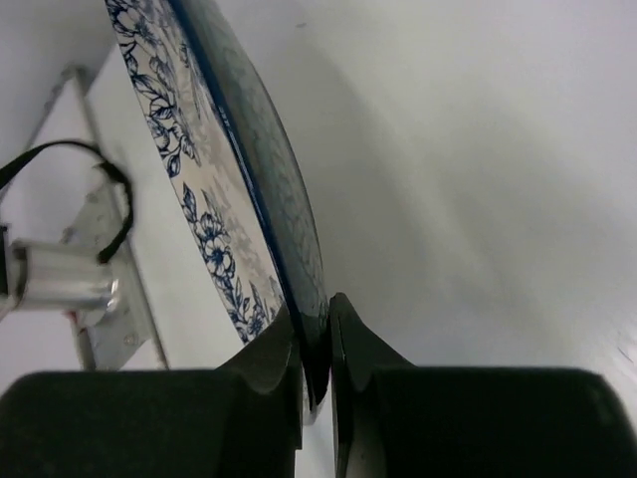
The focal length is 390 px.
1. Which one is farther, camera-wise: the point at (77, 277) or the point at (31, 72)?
The point at (31, 72).
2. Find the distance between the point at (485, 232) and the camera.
8 inches.
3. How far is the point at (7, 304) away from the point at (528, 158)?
16 inches.
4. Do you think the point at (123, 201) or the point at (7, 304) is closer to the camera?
The point at (7, 304).
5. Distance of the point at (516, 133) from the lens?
8 inches.
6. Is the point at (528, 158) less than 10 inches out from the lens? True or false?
True.
